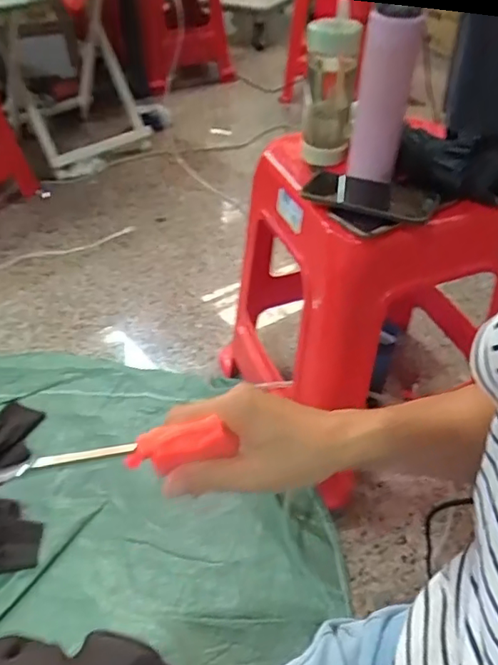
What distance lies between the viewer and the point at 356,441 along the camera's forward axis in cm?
36.9

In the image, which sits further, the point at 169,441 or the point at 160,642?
the point at 160,642

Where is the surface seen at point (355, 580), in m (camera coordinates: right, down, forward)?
(0.161, 0.374, 0.836)

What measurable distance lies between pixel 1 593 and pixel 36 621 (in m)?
0.094

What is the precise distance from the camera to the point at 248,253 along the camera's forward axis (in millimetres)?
864

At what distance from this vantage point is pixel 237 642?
77.4 centimetres

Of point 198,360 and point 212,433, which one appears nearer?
point 212,433

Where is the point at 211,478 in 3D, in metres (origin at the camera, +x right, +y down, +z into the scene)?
(-0.024, 0.094, 0.355)

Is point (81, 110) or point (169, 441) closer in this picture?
point (169, 441)

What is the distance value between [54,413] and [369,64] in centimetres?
79.3

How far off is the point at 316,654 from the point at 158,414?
25.80 inches

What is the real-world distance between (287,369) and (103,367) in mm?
378

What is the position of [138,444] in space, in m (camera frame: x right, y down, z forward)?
(-0.066, 0.067, 0.332)

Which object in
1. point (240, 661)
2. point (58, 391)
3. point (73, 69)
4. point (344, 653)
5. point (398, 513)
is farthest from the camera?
point (73, 69)

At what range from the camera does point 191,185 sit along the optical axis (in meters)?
1.549

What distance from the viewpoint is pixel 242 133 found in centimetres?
168.7

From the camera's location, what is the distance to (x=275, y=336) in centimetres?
118.3

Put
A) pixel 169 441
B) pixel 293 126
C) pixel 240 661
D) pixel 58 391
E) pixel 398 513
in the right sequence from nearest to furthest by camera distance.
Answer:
pixel 169 441
pixel 240 661
pixel 398 513
pixel 58 391
pixel 293 126

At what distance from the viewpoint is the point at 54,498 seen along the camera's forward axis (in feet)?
3.008

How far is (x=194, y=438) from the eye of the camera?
335mm

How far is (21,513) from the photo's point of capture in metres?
0.879

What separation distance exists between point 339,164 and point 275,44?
5.615 ft

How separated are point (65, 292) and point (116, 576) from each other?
0.685 metres
